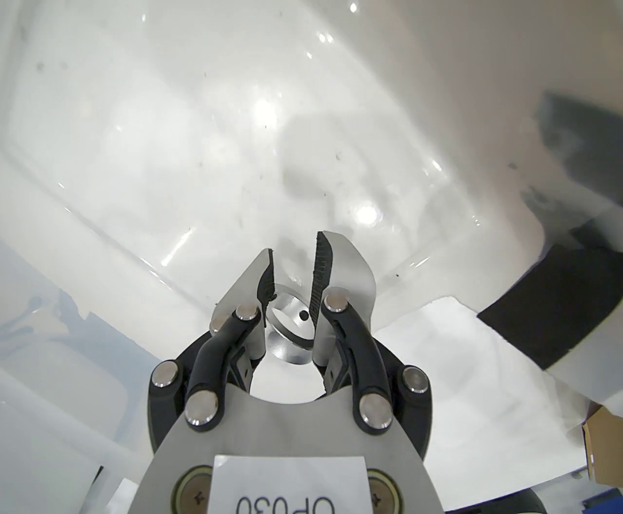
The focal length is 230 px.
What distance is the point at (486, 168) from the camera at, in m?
0.110
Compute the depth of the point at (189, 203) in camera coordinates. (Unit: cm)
14.5
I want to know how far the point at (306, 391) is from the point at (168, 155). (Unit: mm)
211
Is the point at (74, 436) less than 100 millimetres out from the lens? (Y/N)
N
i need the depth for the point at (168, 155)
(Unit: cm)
13.3
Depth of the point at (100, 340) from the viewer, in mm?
224
